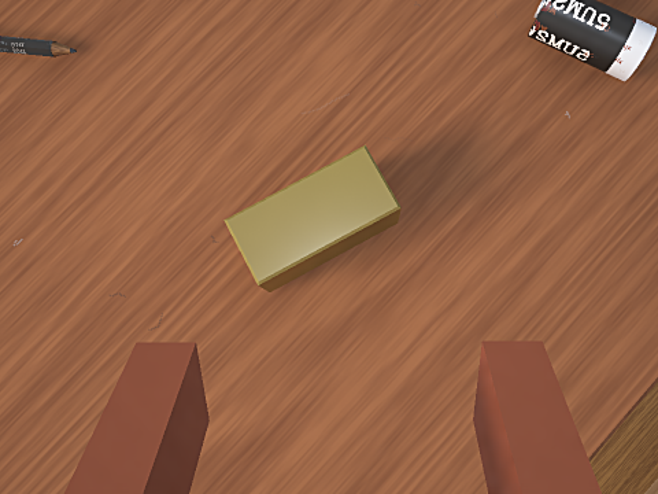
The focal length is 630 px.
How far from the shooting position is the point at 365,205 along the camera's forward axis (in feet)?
0.851

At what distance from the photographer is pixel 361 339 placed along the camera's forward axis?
28.4 centimetres

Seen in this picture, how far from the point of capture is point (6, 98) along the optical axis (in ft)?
1.028

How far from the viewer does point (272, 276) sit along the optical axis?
0.258m

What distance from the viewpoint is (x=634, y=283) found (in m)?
0.281

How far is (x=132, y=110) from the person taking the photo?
0.308 meters

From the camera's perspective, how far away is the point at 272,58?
1.012 ft

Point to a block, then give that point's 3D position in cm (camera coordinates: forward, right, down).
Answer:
(314, 220), at (26.0, -0.6, -1.1)

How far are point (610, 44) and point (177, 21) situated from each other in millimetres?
204

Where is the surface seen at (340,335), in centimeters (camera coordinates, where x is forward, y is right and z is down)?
(28.5, 0.5, 4.0)

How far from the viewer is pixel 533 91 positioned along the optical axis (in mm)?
298

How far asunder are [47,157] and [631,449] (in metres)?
0.956

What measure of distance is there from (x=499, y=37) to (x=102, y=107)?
0.638 feet

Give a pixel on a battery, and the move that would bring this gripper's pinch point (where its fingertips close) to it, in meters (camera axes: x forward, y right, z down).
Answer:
[594,34], offset (0.128, 0.115, -0.124)

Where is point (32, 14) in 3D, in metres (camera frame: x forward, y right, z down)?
(0.320, -0.146, -0.115)

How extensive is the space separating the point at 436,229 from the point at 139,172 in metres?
0.142
